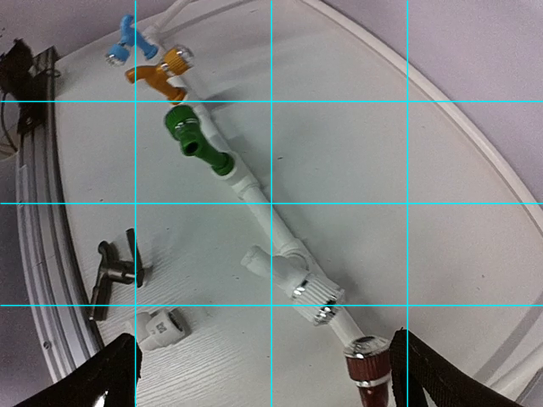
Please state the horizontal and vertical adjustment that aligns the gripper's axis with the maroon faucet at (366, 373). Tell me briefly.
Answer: 75 mm to the right and 112 mm down.
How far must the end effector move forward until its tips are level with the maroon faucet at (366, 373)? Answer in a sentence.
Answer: That'd be 50 mm.
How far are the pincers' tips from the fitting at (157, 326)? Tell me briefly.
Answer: 248 mm.
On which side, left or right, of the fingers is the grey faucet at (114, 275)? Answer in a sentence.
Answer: That's left.
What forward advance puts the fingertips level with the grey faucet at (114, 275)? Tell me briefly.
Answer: 192 mm.
